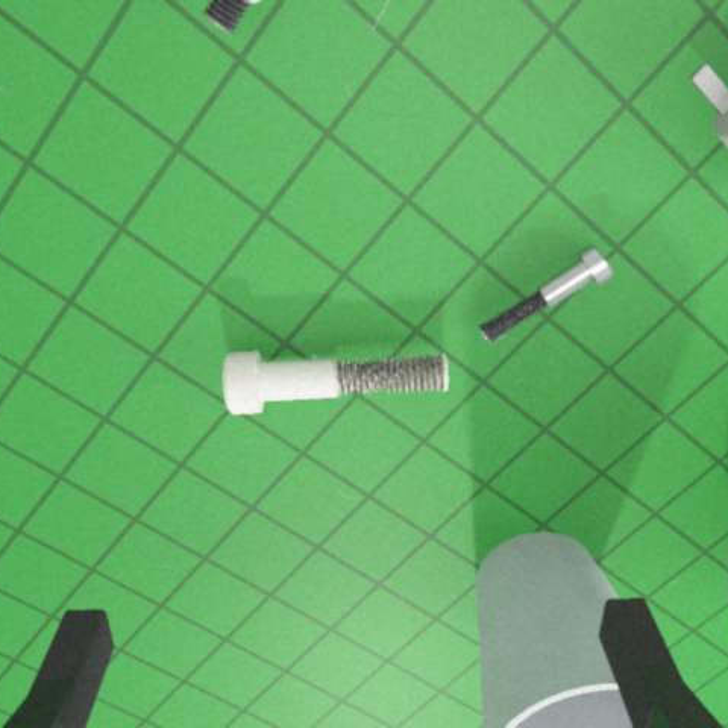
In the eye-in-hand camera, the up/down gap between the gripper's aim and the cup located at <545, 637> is 119 mm down.
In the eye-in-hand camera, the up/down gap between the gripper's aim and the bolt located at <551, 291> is 3 mm up.
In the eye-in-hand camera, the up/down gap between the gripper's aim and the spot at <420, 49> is 89 mm up.
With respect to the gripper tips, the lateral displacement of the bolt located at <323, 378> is 13 mm left.
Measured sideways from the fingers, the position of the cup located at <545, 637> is 73 mm right.
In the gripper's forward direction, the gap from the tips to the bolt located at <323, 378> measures 150 mm.
